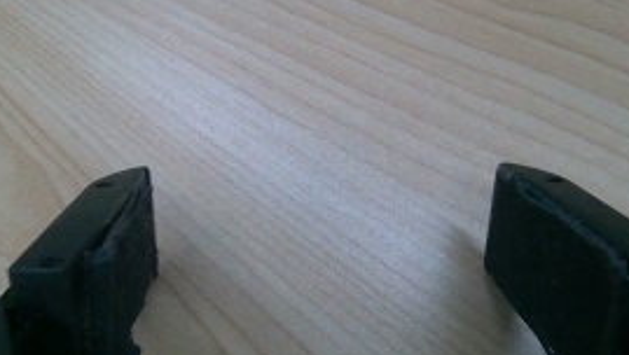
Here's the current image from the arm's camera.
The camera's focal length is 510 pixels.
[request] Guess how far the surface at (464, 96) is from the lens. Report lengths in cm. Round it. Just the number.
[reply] 13
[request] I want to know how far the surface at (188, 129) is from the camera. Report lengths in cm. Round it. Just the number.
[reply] 13
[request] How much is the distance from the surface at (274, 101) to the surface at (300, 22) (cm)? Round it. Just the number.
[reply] 3
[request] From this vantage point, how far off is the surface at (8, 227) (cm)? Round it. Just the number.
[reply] 11
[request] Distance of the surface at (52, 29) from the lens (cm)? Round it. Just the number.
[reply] 14
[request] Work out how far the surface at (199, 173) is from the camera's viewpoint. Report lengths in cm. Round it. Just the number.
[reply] 12
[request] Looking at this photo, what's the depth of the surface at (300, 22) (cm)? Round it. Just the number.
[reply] 14
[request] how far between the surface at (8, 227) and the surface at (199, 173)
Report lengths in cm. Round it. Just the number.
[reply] 5
